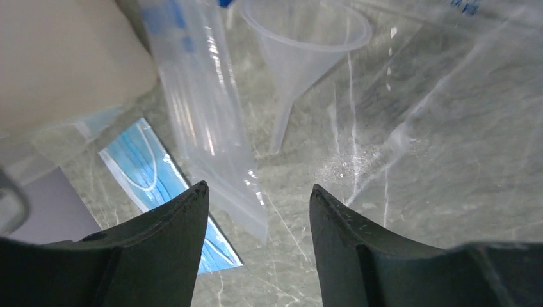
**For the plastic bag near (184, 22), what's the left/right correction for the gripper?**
5.6 centimetres to the left

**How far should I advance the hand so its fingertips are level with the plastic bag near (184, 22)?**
roughly 11.4 centimetres

